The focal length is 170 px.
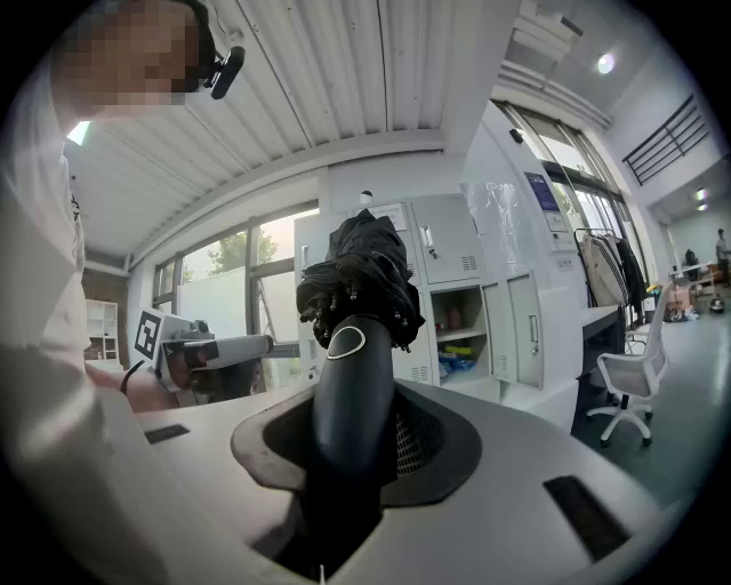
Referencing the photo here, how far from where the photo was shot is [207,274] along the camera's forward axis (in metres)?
1.75

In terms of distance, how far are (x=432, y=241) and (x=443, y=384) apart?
0.65 m

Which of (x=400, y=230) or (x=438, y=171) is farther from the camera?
(x=438, y=171)

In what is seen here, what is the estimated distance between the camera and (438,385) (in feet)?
2.14

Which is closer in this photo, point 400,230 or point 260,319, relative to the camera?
point 400,230

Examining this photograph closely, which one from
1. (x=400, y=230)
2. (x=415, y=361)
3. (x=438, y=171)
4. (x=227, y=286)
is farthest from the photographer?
(x=227, y=286)

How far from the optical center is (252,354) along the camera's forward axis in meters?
0.17

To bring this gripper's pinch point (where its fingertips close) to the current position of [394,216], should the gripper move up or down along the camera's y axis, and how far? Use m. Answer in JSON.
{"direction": "up", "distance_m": 0.414}

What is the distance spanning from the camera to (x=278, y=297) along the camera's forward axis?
1.55 meters

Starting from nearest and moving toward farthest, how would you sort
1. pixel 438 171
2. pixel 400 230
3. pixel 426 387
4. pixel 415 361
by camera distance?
1. pixel 426 387
2. pixel 415 361
3. pixel 400 230
4. pixel 438 171

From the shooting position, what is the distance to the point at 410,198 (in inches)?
31.15

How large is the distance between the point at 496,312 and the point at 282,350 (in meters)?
1.59

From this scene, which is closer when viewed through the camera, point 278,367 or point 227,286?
point 278,367

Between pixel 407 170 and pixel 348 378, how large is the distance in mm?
1703

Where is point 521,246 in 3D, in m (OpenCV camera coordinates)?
(0.858, -0.248, 0.740)

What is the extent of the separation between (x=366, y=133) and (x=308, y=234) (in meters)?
1.31

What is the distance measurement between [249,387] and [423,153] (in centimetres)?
196.2

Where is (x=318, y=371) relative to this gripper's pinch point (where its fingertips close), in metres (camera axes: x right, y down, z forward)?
(-0.202, 0.305, 0.605)

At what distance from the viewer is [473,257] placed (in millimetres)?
715

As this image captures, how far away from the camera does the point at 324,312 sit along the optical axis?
0.12 meters

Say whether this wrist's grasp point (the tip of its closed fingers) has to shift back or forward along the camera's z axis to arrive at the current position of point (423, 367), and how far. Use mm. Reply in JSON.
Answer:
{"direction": "forward", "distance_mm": 571}

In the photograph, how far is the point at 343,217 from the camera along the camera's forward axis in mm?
818

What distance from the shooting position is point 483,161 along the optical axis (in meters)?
1.26

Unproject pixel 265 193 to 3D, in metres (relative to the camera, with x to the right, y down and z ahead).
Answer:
(-0.987, -0.969, 1.436)

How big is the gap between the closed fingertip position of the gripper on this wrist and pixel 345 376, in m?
0.02

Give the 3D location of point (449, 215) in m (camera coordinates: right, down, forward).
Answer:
(0.411, -0.372, 0.755)

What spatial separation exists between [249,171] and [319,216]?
139.6 cm
